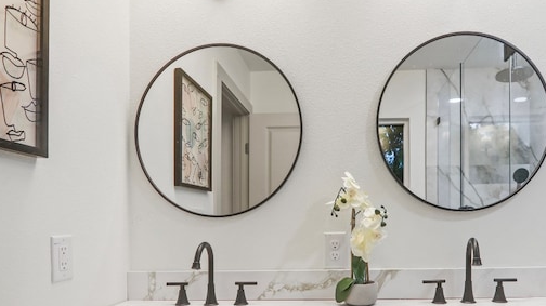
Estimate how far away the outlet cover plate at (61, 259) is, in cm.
117.9
